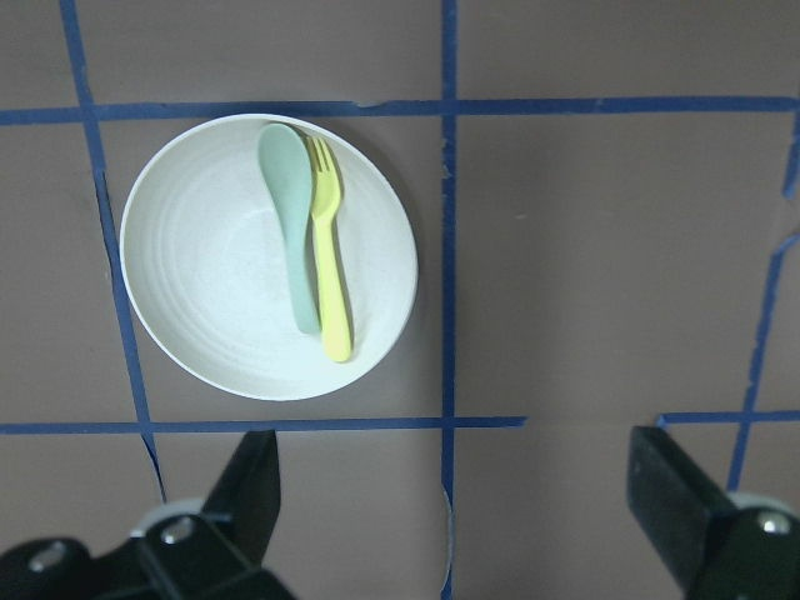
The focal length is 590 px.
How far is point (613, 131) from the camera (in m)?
0.392
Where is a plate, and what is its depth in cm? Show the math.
Location: (201, 243)
Edges: (121, 257), (415, 257)
Size in pixels = 415 - 121 = 294 px
Physical size ≈ 19.8 cm
Distance from the camera = focal length * physical size / size in pixels = 590 * 19.8 / 294 = 39.7 cm
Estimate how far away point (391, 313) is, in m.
0.418
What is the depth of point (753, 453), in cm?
47.9
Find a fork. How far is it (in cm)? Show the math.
Location: (338, 343)
Edges: (321, 139), (337, 361)
Size in pixels = sqrt((337 - 321)^2 + (361 - 139)^2) = 223 px
Physical size ≈ 15.6 cm
Distance from the camera = focal length * physical size / size in pixels = 590 * 15.6 / 223 = 41.3 cm
